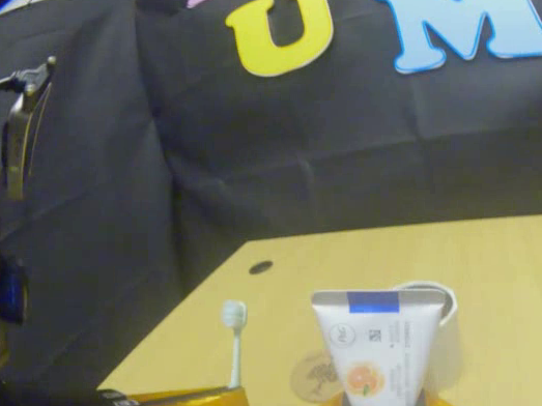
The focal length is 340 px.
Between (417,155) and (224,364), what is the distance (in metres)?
0.591

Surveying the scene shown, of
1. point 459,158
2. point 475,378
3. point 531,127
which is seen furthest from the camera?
point 459,158

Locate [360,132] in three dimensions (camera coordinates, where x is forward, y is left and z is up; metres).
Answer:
(0.733, -0.192, 0.190)

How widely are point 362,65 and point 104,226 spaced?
92.1 centimetres

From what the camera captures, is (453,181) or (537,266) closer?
(537,266)

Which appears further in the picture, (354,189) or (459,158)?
(354,189)

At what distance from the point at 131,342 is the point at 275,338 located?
886mm

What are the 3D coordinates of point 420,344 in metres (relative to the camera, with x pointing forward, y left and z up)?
(0.106, -0.055, -0.061)

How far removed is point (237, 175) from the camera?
989 mm

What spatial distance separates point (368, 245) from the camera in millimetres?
601

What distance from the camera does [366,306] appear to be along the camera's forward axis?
0.372ft

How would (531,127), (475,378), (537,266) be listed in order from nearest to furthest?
1. (475,378)
2. (537,266)
3. (531,127)

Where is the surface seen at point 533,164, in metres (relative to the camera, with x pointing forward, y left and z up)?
(0.509, -0.503, 0.119)

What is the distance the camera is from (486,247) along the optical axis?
0.446 m

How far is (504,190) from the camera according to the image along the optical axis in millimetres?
564

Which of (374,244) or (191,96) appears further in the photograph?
(191,96)

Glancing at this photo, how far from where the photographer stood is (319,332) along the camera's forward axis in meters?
0.387

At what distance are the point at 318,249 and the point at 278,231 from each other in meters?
0.311

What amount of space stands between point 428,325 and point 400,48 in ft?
2.332

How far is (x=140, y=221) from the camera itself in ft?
3.358

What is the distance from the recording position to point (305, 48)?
0.752 m

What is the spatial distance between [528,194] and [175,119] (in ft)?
3.430

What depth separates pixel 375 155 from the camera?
0.727 metres
